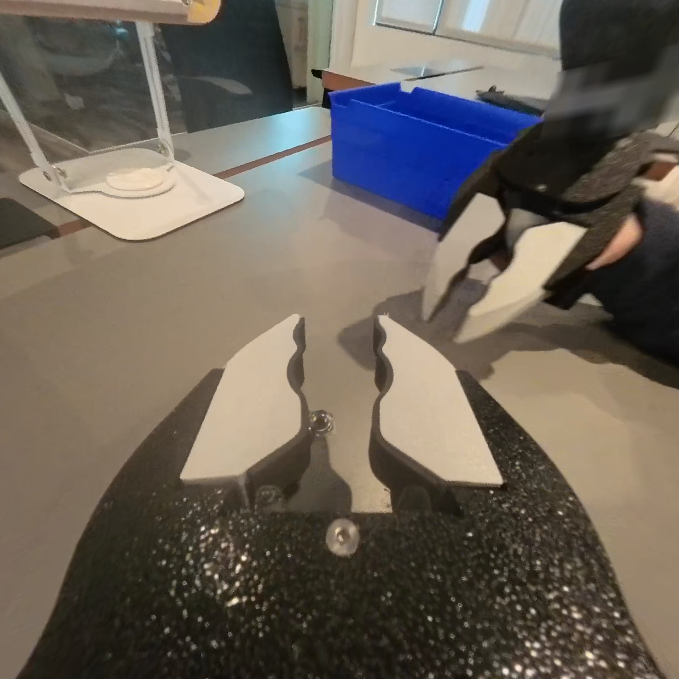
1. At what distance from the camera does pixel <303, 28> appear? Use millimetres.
3184 mm
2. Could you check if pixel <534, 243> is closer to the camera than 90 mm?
Nope
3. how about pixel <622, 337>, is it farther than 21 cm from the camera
Yep
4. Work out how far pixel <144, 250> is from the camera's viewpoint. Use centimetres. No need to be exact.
28 cm
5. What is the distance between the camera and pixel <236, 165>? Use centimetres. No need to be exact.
44 cm
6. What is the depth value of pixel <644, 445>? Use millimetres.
206 mm
